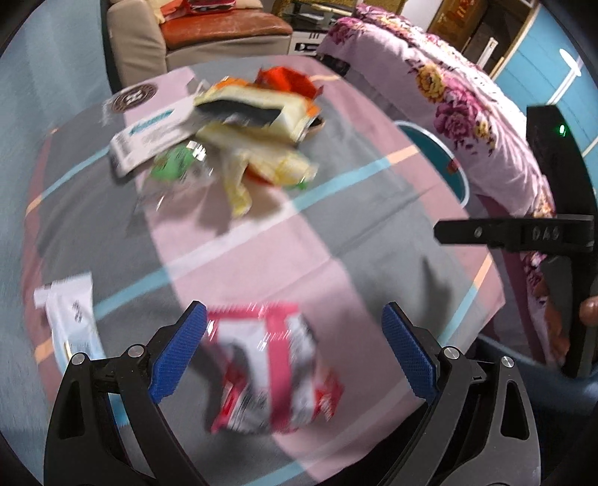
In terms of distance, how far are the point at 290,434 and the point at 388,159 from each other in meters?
0.330

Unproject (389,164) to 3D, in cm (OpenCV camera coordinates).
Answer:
(12.9, -10.4, 27.3)

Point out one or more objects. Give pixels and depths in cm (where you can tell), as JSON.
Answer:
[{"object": "white wrapper", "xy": [71, 318]}, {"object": "checked tablecloth", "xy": [336, 239], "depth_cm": 21.4}, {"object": "bin", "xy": [441, 160], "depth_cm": 45.0}, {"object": "sofa", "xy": [209, 29]}, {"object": "floral pink cover", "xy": [467, 93]}]

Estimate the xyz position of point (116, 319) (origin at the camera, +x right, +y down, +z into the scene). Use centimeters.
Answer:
(-15.0, 6.5, 14.6)

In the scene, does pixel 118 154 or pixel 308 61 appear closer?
pixel 118 154

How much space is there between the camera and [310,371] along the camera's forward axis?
0.133m

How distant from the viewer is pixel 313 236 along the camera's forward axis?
0.211 meters

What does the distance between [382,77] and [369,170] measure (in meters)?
0.542

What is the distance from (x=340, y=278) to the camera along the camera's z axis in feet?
0.654

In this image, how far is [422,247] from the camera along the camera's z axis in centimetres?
23.2

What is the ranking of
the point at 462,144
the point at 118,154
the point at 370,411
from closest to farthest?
the point at 370,411 < the point at 118,154 < the point at 462,144

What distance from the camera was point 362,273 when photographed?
0.205 metres

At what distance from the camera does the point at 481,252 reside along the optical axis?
257mm

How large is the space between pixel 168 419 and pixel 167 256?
14.2cm

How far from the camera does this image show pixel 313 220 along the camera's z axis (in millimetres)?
217

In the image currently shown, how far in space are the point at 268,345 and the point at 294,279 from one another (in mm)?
73

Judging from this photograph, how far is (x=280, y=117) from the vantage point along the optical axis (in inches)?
6.96
